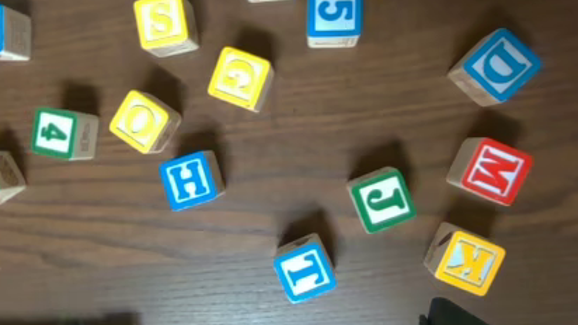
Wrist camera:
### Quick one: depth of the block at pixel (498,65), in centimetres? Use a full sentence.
The estimated depth of the block at pixel (498,65) from the camera is 24.8cm.

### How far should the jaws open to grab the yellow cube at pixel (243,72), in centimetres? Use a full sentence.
The physical width of the yellow cube at pixel (243,72) comes out to 3.5cm.

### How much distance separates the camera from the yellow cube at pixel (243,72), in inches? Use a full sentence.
Looking through the camera, the yellow cube at pixel (243,72) is about 10.6in away.

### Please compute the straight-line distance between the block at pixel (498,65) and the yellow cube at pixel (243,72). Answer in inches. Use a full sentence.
The real-world distance between the block at pixel (498,65) and the yellow cube at pixel (243,72) is approximately 5.6in.

